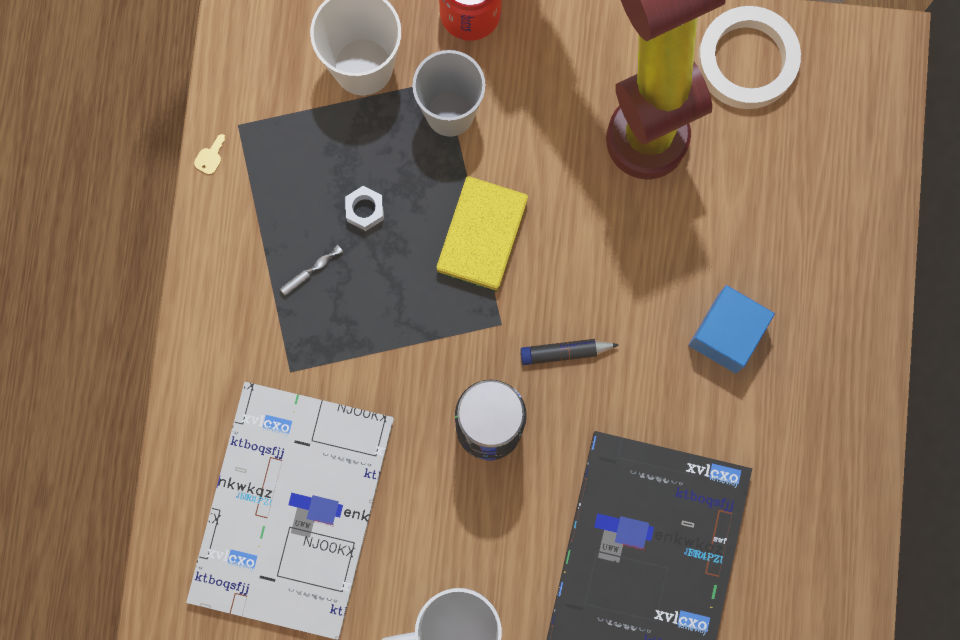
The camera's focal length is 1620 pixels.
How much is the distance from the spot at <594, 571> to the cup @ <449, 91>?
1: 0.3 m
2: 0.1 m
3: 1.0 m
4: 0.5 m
4: 0.5 m
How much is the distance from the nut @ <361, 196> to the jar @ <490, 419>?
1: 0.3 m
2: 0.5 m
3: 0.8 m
1: 0.3 m
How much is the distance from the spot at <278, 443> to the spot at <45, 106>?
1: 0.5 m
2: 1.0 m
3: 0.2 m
2: 1.0 m
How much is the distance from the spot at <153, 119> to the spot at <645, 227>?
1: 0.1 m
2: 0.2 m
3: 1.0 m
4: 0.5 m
3: 1.0 m
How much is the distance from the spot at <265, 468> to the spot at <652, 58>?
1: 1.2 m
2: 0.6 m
2: 0.6 m
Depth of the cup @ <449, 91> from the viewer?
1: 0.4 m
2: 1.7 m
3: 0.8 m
2: 1.7 m
